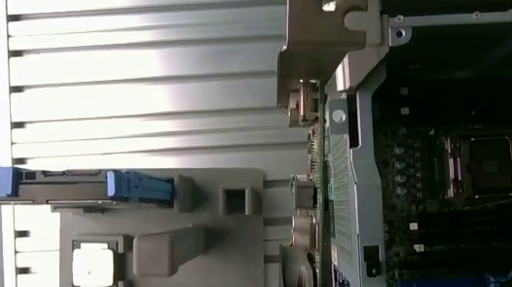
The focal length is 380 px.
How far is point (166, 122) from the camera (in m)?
0.418
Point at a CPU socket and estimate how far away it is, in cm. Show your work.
Position in the image: (488, 161)
Opposite edges: (485, 129), (489, 203)
Apparent size = sqrt((489 - 485)^2 + (203 - 129)^2) = 74 px
Actual size: about 7.6 cm
Distance from the camera = focal length * actual size / apparent size = 380 * 7.6 / 74 = 39.0 cm
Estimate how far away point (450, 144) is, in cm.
38.9
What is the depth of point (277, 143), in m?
0.414
